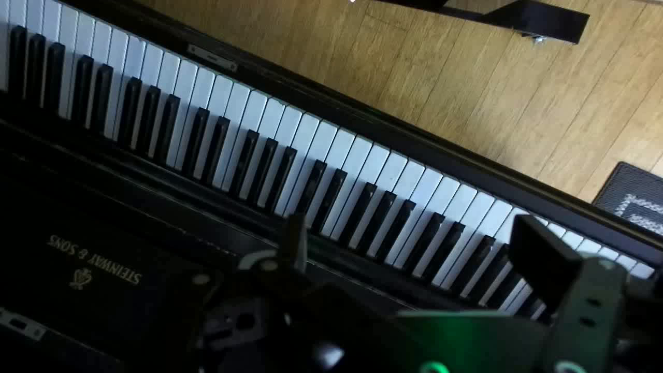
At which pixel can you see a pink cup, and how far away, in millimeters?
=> Not found.
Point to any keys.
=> <336, 156>
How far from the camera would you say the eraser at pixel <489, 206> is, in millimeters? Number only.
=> Not found.
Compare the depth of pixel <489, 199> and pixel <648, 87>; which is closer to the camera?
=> pixel <489, 199>
